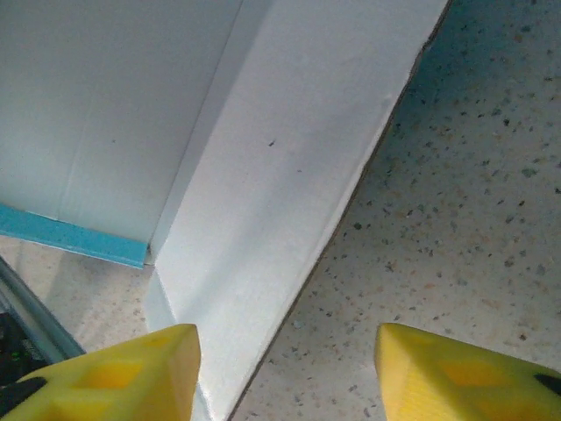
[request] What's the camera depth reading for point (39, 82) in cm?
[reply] ~19.8 centimetres.
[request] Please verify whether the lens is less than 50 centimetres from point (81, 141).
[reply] Yes.
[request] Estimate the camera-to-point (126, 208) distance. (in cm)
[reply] ~24.9 centimetres.
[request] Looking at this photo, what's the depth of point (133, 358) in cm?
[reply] ~7.1 centimetres.
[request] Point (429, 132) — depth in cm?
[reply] ~14.8 centimetres.
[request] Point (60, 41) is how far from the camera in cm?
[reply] ~19.1 centimetres.
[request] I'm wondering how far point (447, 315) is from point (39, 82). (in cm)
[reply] ~24.8 centimetres.
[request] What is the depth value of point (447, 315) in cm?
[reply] ~14.1 centimetres.
